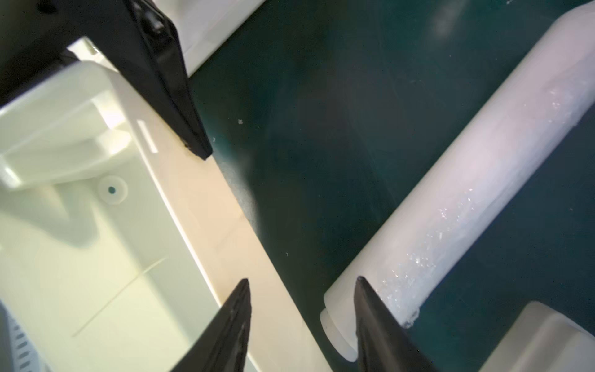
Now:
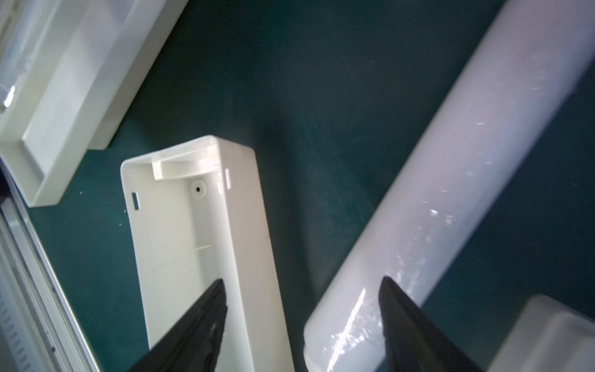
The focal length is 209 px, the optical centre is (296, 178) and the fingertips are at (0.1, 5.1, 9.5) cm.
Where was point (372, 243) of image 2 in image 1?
[390, 236]
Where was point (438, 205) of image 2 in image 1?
[449, 211]
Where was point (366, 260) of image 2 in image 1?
[383, 250]
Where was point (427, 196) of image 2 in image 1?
[441, 204]
